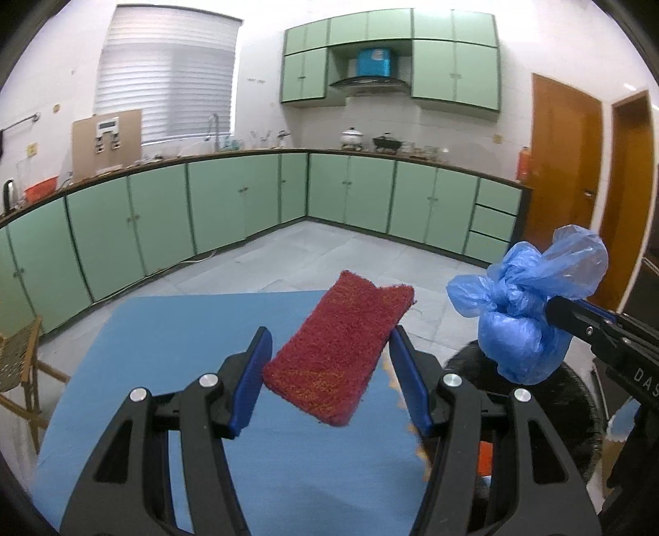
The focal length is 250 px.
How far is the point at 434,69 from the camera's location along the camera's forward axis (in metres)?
1.575

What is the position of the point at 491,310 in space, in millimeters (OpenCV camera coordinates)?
(112, 28, 150)

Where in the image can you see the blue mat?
[164,351]

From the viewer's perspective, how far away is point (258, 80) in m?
2.143

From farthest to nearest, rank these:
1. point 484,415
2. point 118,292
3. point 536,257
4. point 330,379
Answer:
point 118,292
point 536,257
point 330,379
point 484,415

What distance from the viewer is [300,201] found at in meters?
2.636

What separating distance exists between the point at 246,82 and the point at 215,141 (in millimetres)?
836

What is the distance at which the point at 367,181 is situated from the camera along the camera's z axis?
2277 mm

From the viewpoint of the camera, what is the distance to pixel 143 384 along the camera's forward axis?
0.276 metres

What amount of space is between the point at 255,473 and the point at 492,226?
221.7cm

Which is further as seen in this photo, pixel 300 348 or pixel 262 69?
pixel 262 69

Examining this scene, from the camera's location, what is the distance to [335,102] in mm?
2478

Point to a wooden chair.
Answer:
[21,371]

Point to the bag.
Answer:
(527, 305)

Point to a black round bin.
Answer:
[576, 411]

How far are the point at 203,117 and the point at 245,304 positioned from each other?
88.89 inches

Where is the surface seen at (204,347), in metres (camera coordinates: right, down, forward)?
(-0.213, 0.128, 0.370)

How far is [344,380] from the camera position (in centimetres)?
9.4

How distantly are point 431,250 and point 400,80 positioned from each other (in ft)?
5.371

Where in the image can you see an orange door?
(564, 165)

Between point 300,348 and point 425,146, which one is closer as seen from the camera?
point 300,348

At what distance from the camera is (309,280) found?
163.0cm

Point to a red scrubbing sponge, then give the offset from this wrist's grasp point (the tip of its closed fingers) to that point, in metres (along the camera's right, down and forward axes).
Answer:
[341,351], offset (0.004, -0.001, -0.027)
